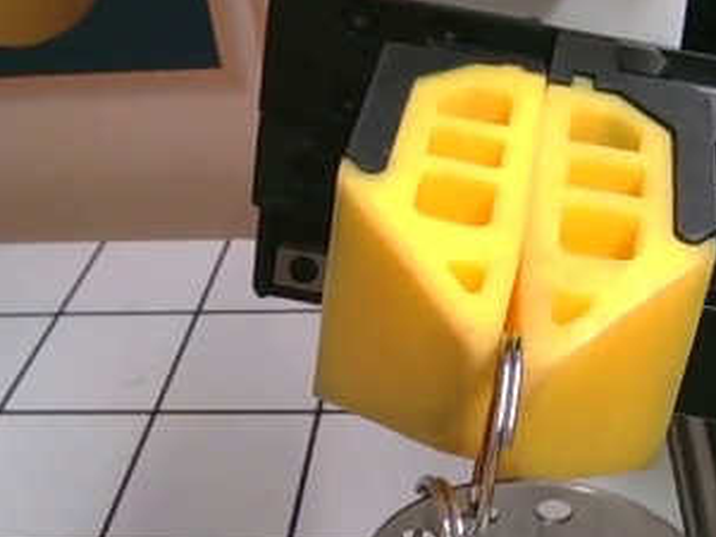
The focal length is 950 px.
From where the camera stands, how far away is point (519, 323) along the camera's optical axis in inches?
4.23

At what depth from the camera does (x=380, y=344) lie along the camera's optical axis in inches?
4.59

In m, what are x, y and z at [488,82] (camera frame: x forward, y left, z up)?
(0.143, -0.020, 0.028)

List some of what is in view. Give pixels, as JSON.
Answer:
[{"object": "thin wire ring", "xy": [495, 418]}]

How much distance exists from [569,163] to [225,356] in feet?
1.638

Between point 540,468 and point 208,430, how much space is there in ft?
1.526

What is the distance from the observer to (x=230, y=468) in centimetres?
52.8

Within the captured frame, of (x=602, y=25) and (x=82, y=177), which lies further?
(x=82, y=177)

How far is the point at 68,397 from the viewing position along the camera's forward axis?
0.597 m

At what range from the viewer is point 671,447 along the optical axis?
501mm

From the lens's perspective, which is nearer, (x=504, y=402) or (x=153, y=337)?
(x=504, y=402)

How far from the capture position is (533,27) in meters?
0.164

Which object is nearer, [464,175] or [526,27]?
[464,175]

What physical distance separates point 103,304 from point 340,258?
583 mm

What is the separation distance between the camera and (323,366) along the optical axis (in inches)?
5.01

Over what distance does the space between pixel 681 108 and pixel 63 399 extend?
1.702 feet

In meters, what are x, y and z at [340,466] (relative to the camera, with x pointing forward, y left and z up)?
(0.519, 0.009, -0.109)

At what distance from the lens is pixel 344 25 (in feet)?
0.549
